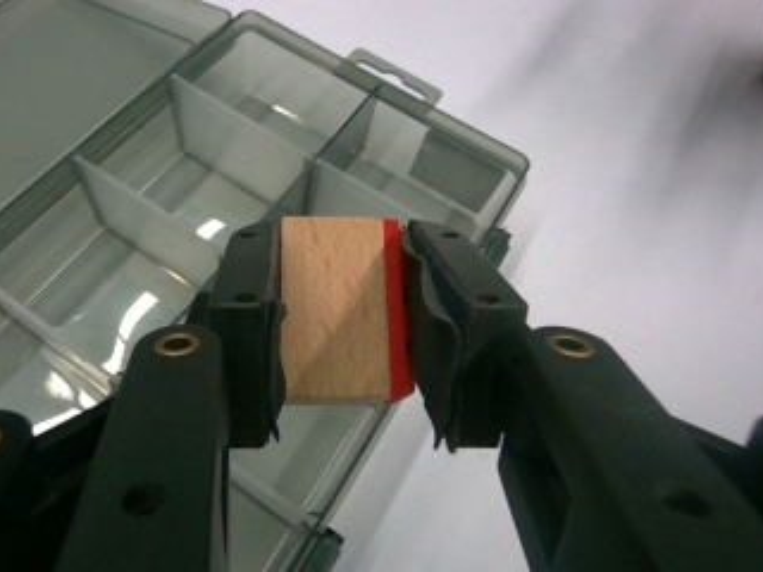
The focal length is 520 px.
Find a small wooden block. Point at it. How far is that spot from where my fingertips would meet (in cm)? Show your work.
Where the fingertips would meet: at (354, 295), depth ≈ 11.2 cm
Small wooden block: at (339, 270), depth ≈ 10.1 cm
Ahead = object depth - fingertip depth = 10.1 - 11.2 = -1.1 cm
Right of the fingertips ≈ -0.4 cm
Down from the fingertips ≈ -0.5 cm
Distance = √(ahead² + right² + down²) = √((-1.1)² + (-0.4)² + (-0.5)²) = 1.3 cm
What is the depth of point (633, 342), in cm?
20.7
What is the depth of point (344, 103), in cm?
21.5
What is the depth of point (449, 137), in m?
0.20
